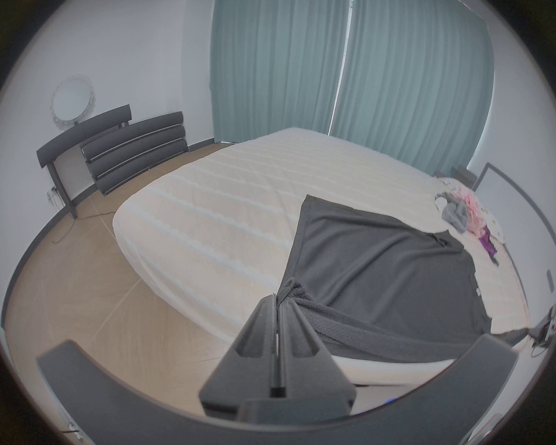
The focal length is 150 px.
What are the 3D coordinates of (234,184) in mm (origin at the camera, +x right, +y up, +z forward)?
(-118, 104, 397)

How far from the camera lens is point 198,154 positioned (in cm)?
174.3

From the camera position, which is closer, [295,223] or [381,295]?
[381,295]

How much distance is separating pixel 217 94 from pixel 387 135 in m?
2.155

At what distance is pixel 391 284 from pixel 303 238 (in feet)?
0.604

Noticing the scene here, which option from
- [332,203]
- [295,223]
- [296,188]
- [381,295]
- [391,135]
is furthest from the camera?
[391,135]

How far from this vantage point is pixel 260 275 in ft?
0.728

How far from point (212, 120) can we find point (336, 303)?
2.535 metres

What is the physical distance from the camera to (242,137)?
1.915 metres

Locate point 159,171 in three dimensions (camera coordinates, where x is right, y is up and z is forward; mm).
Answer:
(-1287, 555, 1337)

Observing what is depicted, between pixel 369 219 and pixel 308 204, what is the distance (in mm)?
151

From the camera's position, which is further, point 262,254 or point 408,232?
point 408,232

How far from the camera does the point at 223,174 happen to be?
0.437m

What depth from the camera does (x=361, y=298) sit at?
0.649 ft

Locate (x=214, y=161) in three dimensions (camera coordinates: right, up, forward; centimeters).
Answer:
(-22.5, 21.9, 49.6)

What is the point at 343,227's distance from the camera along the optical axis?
308mm

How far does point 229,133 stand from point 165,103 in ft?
3.171

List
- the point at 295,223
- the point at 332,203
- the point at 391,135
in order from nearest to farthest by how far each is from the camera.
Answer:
the point at 295,223, the point at 332,203, the point at 391,135

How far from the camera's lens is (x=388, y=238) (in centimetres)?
30.0

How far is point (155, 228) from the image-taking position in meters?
0.259

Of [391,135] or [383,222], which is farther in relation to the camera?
[391,135]

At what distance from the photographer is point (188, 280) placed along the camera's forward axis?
211mm

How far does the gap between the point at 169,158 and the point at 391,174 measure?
2.204 metres
